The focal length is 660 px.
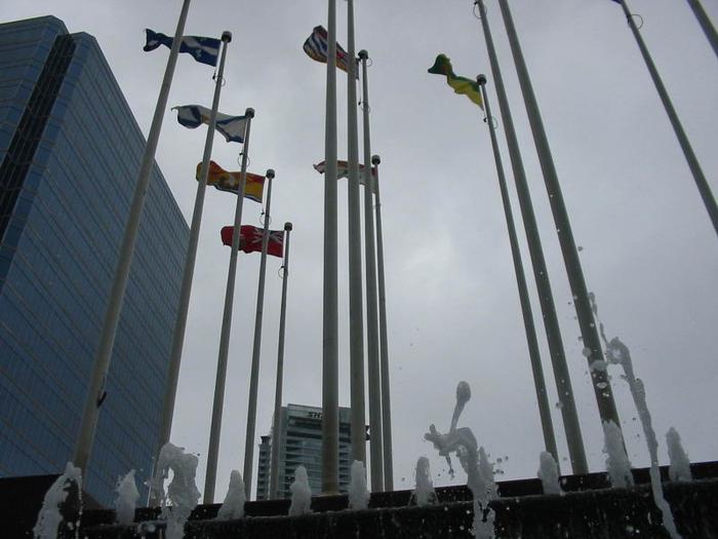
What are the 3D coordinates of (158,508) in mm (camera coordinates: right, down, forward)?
(-2367, 2820, 7844)

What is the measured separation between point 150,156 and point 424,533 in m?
10.8

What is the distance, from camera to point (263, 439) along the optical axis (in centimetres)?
6334

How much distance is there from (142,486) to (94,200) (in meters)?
31.9

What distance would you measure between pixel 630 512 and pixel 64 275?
65681 millimetres

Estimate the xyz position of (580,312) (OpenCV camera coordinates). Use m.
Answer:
(3.79, 0.74, 11.39)

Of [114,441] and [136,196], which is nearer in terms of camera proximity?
[136,196]

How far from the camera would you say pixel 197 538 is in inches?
286

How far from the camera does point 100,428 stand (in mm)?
69875

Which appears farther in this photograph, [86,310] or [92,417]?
[86,310]

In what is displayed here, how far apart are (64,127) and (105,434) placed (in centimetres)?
3218

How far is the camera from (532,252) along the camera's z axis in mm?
14477

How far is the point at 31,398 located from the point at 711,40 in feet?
193

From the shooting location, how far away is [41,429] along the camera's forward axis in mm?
59062

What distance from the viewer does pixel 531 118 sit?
1440cm

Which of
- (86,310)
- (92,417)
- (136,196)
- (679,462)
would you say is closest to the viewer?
(679,462)

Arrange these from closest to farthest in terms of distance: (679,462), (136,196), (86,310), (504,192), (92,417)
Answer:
1. (679,462)
2. (92,417)
3. (136,196)
4. (504,192)
5. (86,310)

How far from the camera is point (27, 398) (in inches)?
2238

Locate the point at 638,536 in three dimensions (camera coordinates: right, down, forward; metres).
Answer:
(2.72, 2.60, 6.47)

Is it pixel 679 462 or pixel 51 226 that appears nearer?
pixel 679 462

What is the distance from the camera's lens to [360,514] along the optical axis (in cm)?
704

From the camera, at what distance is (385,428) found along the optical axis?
798 inches

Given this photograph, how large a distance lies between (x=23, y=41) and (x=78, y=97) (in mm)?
9858
